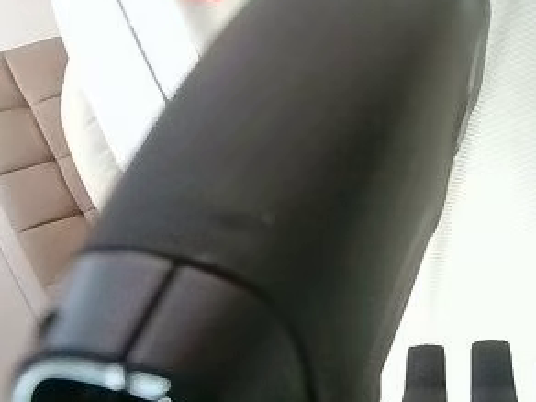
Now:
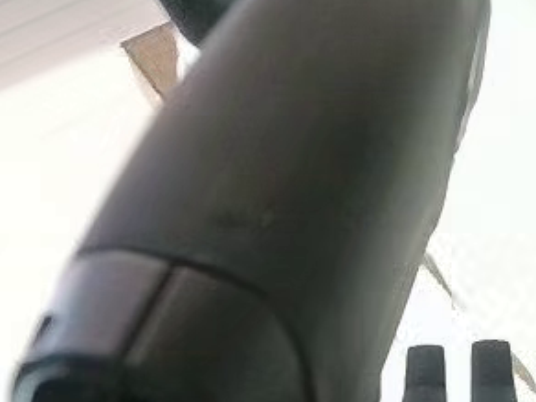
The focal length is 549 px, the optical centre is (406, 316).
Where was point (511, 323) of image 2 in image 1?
hidden
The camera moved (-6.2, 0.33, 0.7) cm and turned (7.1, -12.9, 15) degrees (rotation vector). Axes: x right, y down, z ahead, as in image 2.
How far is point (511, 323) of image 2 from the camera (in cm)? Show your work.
In image 1: hidden, so can't triangulate
Depth ≈ 57.4 cm
